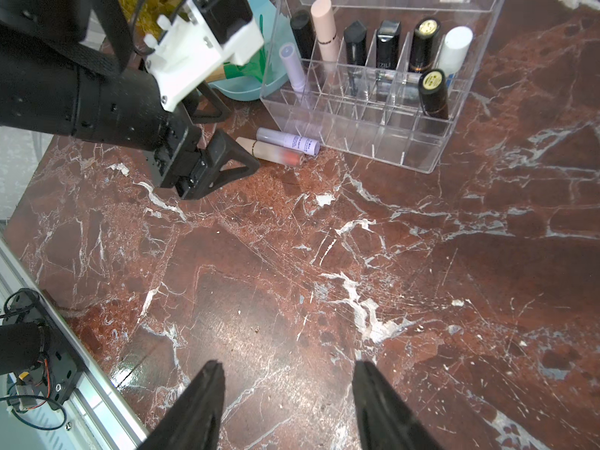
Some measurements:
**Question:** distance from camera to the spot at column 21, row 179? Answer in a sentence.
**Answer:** It's 19.7 inches away.

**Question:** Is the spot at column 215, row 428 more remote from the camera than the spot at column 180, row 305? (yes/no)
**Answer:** No

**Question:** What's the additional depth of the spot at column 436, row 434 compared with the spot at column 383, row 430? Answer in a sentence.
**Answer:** My estimate is 6.2 inches.

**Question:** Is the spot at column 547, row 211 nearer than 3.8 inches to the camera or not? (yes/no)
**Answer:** No

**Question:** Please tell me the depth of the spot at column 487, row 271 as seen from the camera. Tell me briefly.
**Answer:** Depth: 9.3 inches.

